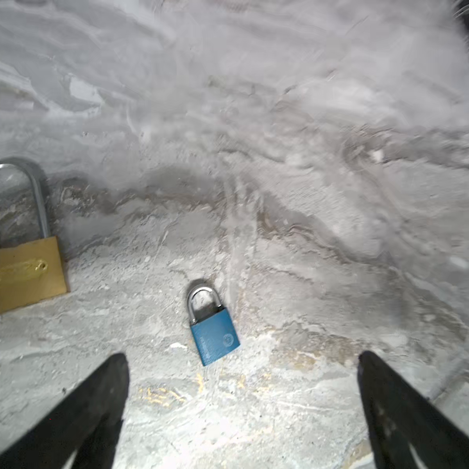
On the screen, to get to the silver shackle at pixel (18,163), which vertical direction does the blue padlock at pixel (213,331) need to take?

Up.

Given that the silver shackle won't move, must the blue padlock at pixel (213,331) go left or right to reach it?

Left.

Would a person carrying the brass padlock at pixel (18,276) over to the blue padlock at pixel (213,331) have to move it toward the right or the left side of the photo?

Right.

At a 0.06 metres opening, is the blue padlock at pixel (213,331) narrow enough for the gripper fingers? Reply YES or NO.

YES.

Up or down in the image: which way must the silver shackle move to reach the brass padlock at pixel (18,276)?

Down.

